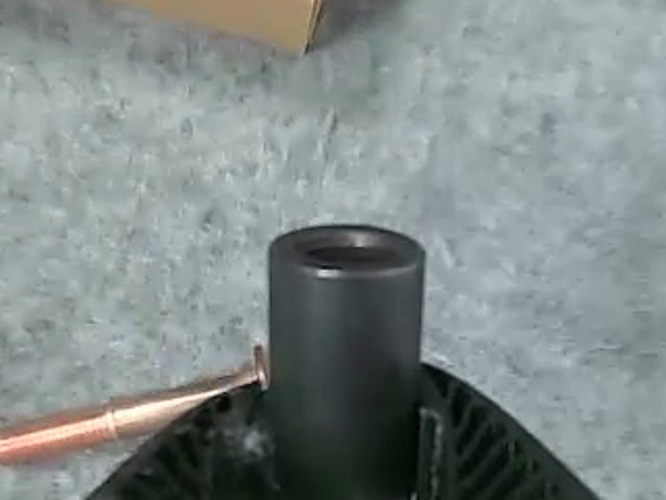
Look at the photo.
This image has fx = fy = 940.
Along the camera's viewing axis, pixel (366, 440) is 5 in out.
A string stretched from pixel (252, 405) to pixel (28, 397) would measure 5 in.
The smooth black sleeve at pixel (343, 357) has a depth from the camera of 4 in.
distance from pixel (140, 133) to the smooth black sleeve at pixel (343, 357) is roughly 6 in
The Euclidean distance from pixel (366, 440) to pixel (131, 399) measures 5 in.
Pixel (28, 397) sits 9 in from the camera.
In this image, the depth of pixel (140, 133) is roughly 10 in.
